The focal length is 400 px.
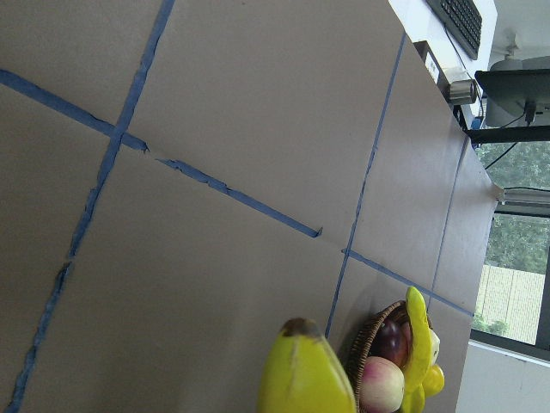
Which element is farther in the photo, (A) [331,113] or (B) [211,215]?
(A) [331,113]

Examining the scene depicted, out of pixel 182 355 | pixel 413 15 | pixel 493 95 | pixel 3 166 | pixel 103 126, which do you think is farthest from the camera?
pixel 493 95

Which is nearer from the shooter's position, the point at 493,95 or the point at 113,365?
the point at 113,365

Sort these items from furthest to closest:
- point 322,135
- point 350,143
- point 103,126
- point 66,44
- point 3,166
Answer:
1. point 350,143
2. point 322,135
3. point 103,126
4. point 66,44
5. point 3,166

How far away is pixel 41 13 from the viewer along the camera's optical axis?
27.5 centimetres

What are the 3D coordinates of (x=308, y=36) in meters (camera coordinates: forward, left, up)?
(0.495, -0.040, 0.213)

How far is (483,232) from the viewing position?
118.8 cm

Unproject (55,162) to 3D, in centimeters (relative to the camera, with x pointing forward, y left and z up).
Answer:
(29.0, 16.0, 3.4)

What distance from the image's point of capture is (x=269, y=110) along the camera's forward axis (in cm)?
45.4

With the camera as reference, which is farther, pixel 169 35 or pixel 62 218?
pixel 169 35

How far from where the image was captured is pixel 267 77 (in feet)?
1.471

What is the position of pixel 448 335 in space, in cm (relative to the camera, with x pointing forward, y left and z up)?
(102.4, -44.3, -32.6)

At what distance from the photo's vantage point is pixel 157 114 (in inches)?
13.74

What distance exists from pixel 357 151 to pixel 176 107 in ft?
1.062

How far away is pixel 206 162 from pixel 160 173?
0.053 meters

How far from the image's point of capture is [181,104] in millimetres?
366

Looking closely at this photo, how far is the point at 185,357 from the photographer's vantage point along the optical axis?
395 mm

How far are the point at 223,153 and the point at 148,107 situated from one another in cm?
9.3

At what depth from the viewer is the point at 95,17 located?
303mm

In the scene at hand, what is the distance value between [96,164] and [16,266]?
92 millimetres

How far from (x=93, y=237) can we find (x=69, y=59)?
0.441 ft

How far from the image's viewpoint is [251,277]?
456mm
